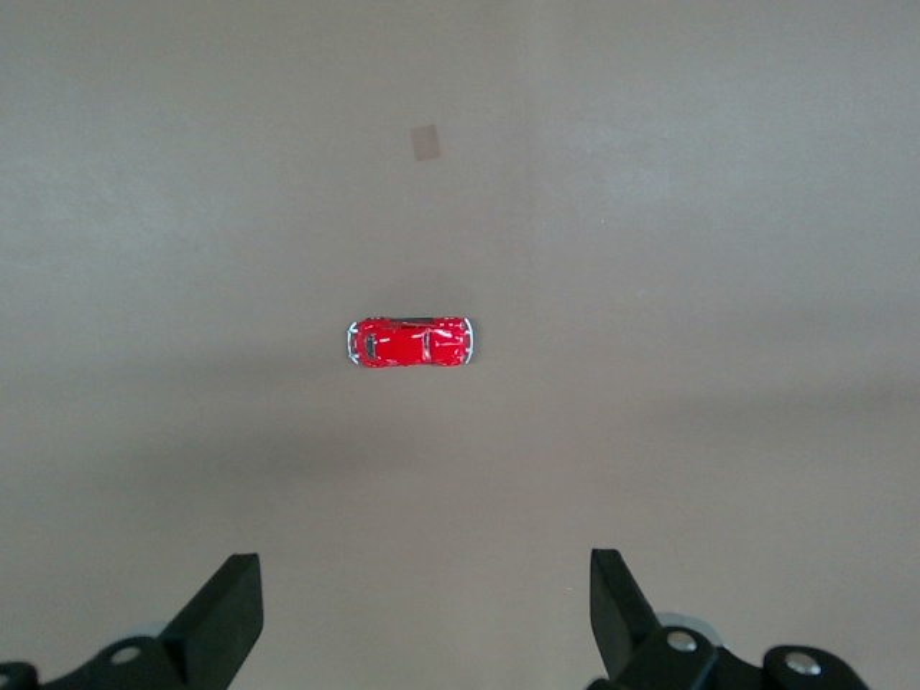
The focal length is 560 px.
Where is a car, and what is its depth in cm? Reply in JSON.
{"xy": [381, 341], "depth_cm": 51.1}
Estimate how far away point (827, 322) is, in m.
0.54
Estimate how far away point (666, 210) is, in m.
0.52
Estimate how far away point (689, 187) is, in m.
0.52
